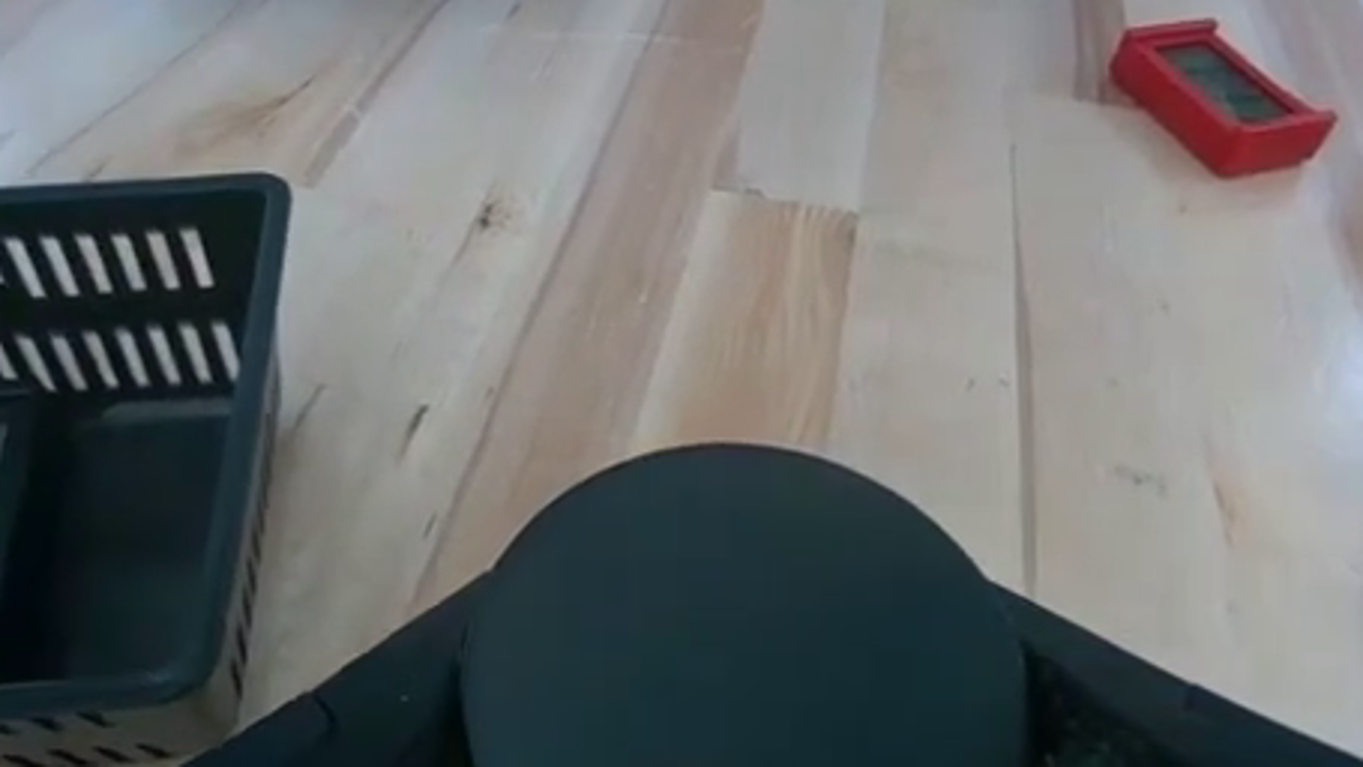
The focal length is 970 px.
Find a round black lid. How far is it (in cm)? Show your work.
Location: (744, 684)
Opposite edges: (465, 704), (1025, 704)
Size in the image = 1025 - 465 = 560 px
Actual size ≈ 4.3 cm
Depth = focal length * actual size / size in the image = 970 * 4.3 / 560 = 7.4 cm
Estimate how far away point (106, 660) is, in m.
0.184
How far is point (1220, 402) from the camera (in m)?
0.236
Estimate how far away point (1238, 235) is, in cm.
27.7
